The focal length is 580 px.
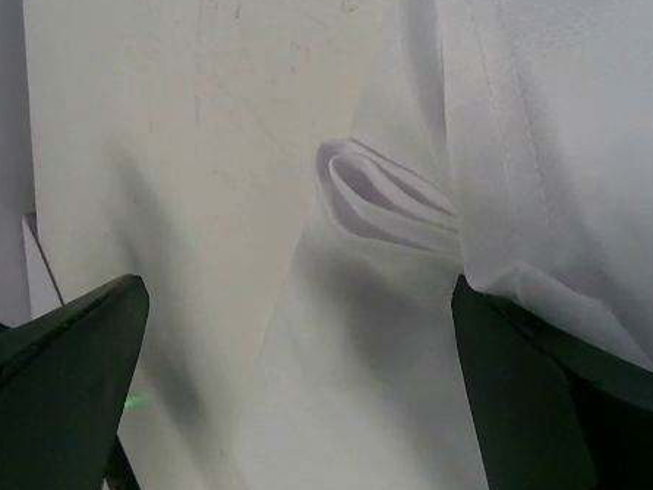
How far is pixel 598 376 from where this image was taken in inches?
3.32

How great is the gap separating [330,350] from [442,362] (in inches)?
2.24

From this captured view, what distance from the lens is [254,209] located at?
0.243 meters

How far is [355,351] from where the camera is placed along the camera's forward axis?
0.654ft

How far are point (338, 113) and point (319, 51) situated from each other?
0.85 inches

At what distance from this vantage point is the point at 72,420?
10.7 cm

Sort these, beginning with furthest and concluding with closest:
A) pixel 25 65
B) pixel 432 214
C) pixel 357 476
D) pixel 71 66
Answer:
1. pixel 25 65
2. pixel 71 66
3. pixel 357 476
4. pixel 432 214

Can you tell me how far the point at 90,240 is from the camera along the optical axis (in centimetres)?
49.2

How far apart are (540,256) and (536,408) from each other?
3.8 cm

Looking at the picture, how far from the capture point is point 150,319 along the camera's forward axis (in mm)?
393

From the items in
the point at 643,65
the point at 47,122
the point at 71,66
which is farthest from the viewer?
the point at 47,122

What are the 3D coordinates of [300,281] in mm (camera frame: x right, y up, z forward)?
(-10, -14, 218)

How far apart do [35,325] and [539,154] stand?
0.345 feet

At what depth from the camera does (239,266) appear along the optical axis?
0.265 meters

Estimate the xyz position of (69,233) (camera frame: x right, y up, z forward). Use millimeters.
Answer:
(-249, 11, 553)

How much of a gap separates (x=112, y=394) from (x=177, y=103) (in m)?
0.191

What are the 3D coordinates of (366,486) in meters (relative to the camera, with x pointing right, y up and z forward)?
(0.015, -0.089, 0.215)

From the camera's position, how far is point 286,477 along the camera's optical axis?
268 millimetres

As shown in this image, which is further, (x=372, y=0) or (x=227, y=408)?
(x=227, y=408)

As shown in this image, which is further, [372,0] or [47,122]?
[47,122]

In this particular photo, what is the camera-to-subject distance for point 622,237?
0.362ft

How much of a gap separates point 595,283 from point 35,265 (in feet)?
2.480

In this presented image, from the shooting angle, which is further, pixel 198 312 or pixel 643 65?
pixel 198 312
